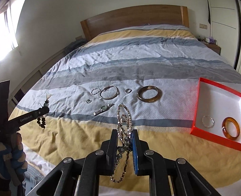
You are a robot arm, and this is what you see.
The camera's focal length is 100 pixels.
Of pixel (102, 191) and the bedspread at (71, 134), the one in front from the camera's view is pixel (102, 191).
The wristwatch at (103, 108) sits 33.8 cm from the camera.
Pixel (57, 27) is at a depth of 142.6 cm.
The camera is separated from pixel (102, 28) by 153.5 cm.
